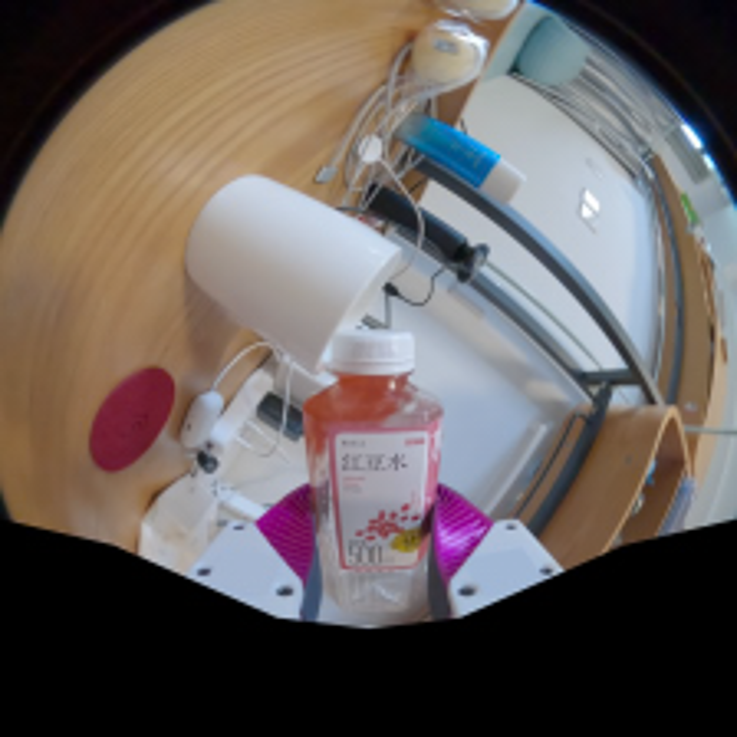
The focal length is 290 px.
how far apart pixel (488, 340) and pixel (225, 195)
(Unit: centimetres) Answer in a sentence.

The direct distance between pixel (488, 340) and pixel (225, 195) works out to 46.7 centimetres.

Identify whichever of pixel (182, 166) and pixel (235, 468) lies farther from the camera. Answer in a sentence.

In this photo, of pixel (182, 166) and pixel (235, 468), the more distant one is pixel (235, 468).

Please report the distance between the lens and pixel (485, 139). (Unit: centimetres) Answer in a sentence.

Along the camera's viewing axis, pixel (485, 139) is 52.5 centimetres out.

Let me know the depth of pixel (607, 347). (Unit: centimetres) Answer in a sentence.

The depth at pixel (607, 347) is 50.4 centimetres.

What distance is pixel (225, 445) from the camera at? (Unit: centimetres) Answer in a sentence.

Pixel (225, 445) has a depth from the camera of 29.4 centimetres.

In three-dimensional space, how far apart are pixel (607, 347) and pixel (225, 445)? (Unit: centimetres) Tell me briefly.

Straight-line distance, pixel (607, 347) to pixel (225, 445): 77.2 centimetres.

Distance between pixel (485, 139) and pixel (235, 468) please
(Unit: centimetres) Answer in a sentence.

The segment joining pixel (485, 139) and pixel (235, 468) has a length of 94.3 centimetres.

